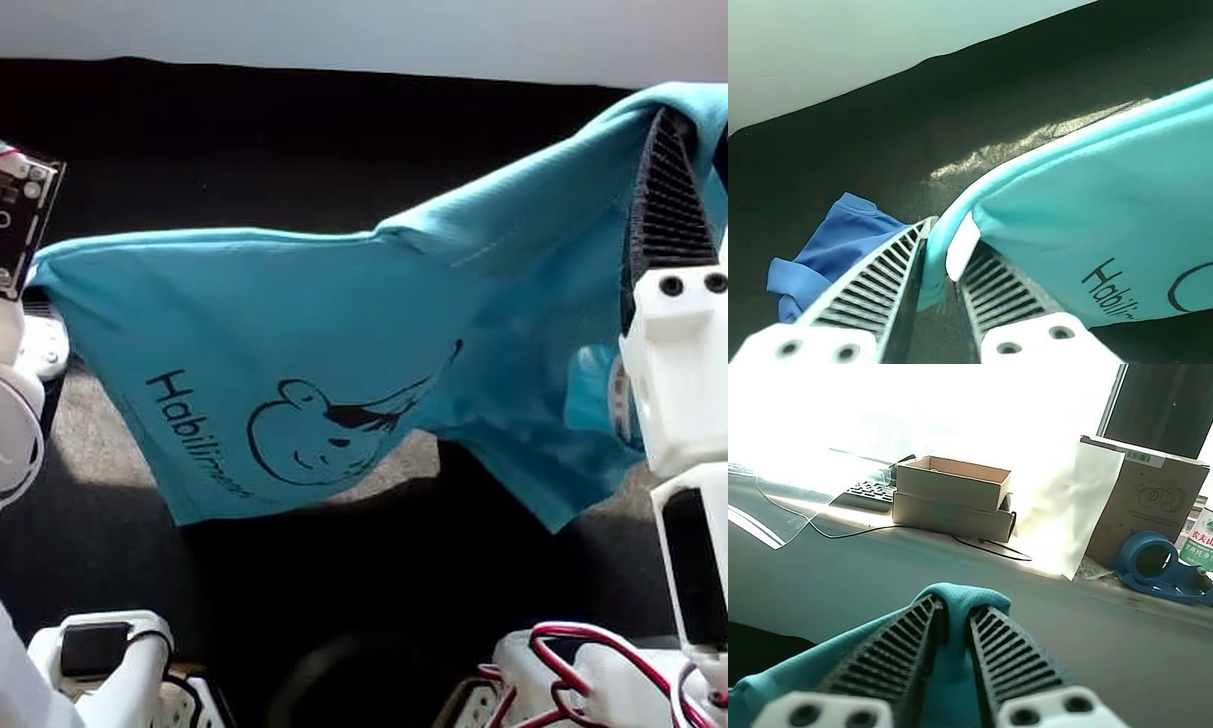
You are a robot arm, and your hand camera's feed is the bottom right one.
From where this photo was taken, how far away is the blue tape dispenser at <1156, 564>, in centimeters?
approximately 58.4 centimeters

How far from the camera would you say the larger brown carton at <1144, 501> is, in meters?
approximately 0.584 meters

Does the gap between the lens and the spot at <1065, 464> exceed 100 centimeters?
nope

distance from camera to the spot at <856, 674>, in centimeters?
approximately 8.8 centimeters

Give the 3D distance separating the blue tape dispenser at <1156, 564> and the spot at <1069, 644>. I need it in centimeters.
approximately 19.9 centimeters

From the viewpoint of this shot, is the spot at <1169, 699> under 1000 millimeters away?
yep

